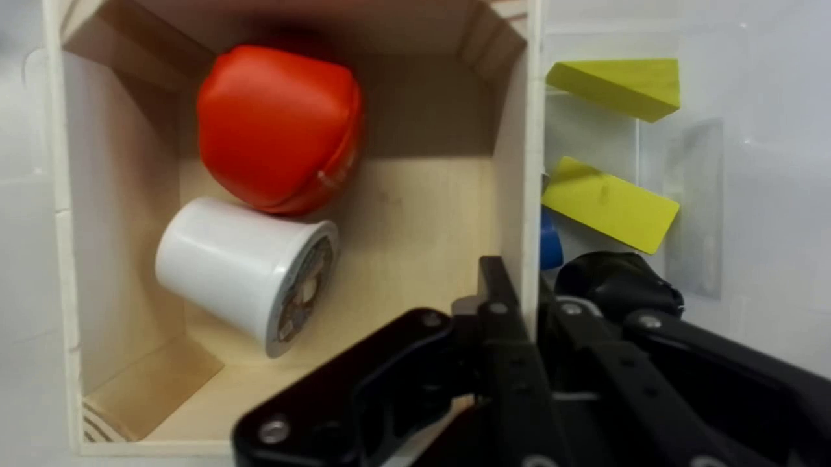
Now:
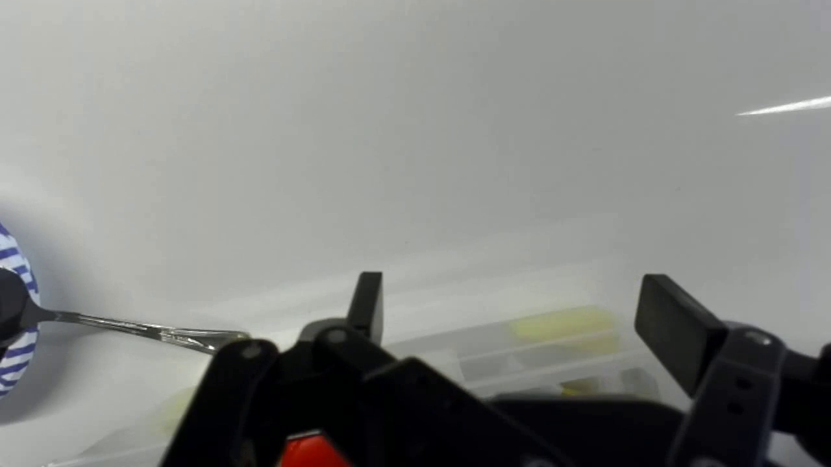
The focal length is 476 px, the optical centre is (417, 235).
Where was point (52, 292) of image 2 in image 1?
out of view
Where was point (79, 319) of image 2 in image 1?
out of view
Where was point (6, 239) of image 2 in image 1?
out of view
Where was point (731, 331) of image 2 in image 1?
on the gripper
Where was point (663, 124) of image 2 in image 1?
out of view
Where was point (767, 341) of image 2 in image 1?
on the gripper
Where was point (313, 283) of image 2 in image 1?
out of view
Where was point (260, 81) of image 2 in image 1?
out of view
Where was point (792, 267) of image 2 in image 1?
out of view
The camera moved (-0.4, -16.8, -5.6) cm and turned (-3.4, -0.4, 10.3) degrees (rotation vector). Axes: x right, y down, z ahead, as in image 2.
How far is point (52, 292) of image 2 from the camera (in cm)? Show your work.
Match in image 1: out of view, so can't triangulate
Estimated depth ≈ 30.3 cm
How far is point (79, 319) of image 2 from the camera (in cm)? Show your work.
Match in image 1: out of view, so can't triangulate
Estimated depth ≈ 28.6 cm
